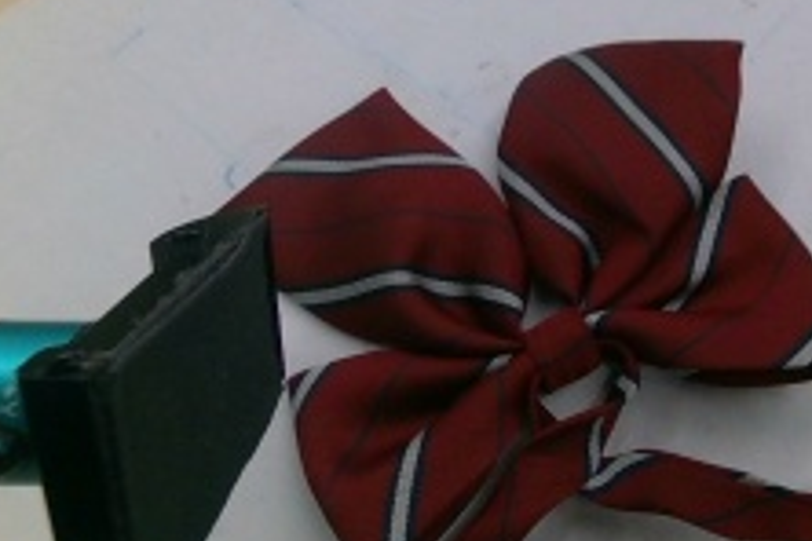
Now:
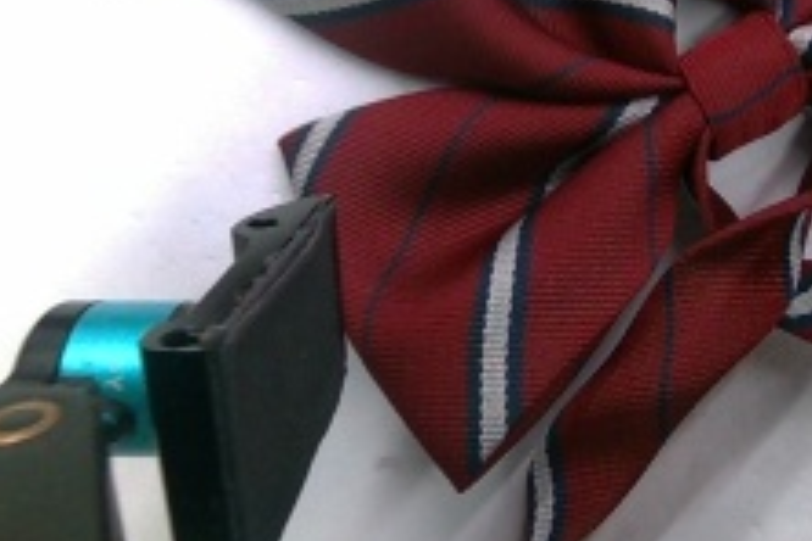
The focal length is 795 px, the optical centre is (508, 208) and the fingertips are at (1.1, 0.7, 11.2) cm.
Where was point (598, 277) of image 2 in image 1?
[467, 459]
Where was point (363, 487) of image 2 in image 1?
out of view
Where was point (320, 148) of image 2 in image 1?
[311, 384]
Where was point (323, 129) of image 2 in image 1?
[314, 373]
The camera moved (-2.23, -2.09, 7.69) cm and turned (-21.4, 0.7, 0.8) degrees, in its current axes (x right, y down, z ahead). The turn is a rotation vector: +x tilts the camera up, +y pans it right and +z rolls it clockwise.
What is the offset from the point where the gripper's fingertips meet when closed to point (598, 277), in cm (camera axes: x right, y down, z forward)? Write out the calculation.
In image 1: (467, 459)
Lens distortion: small
With the camera's turn undone = (467, 459) rotated by (21.4, -0.7, -0.8) degrees = (460, 155)
Disparity in x = 460 − 598 = -138 px
Pixels from centre = 460 − 508 = -48 px
Depth = (focal length × move right − pixels from centre × move ahead) / disparity = (795 × (-2.23) − (-48) × 7.69) / (-138) = (-1772.85 − (-369.12)) / (-138) = -1403.73 / (-138) = 10.2 cm
Right of the camera = (x − centre x) × depth / focal length = (598 − 508) × 10.2 / 795 = 1.2 cm
Down from the camera = (y − centre y) × depth / focal length = (277 − 208) × 10.2 / 795 = 0.9 cm
Offset = (right, down, depth) − fingertips = (1.2, 0.9, 10.2) − (1.1, 0.7, 11.2) = (0.1, 0.2, -1.0) cm
Between the fingers? yes
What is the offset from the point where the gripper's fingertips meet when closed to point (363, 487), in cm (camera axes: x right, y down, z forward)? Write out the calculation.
In image 1: out of view, so can't triangulate
Estimated depth ≈ 11.8 cm
Right of the camera = (x − centre x) × depth / focal length = (363 − 508) × 11.8 / 795 = -2.2 cm
Down from the camera = (y − centre y) × depth / focal length = (487 − 208) × 11.8 / 795 = 4.1 cm
Offset = (right, down, depth) − fingertips = (-2.2, 4.1, 11.8) − (1.1, 0.7, 11.2) = (-3.3, 3.4, 0.6) cm
Between the fingers? no
